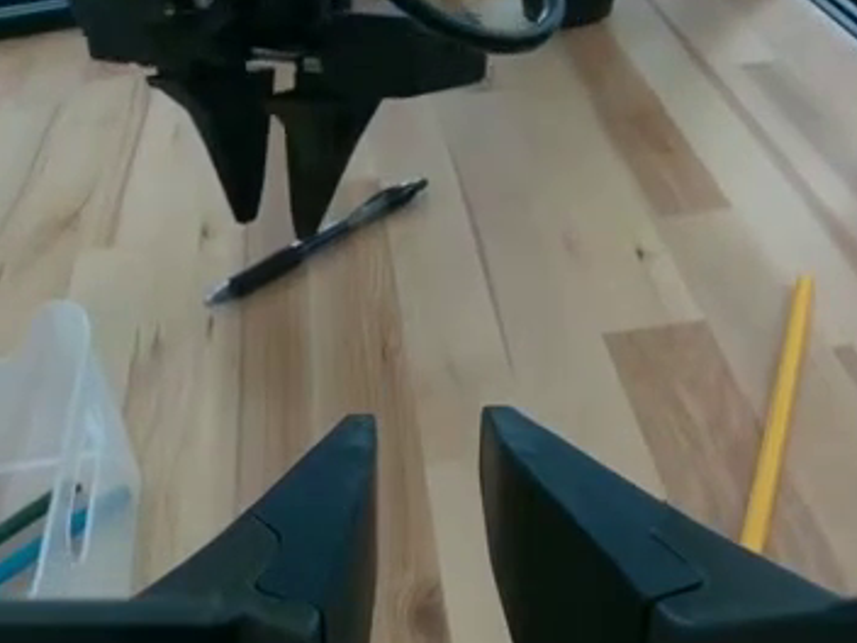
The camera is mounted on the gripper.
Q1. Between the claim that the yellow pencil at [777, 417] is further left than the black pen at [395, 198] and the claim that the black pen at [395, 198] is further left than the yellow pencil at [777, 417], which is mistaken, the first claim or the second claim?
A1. the first claim

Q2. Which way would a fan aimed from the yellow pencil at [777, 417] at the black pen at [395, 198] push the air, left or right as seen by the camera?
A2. left

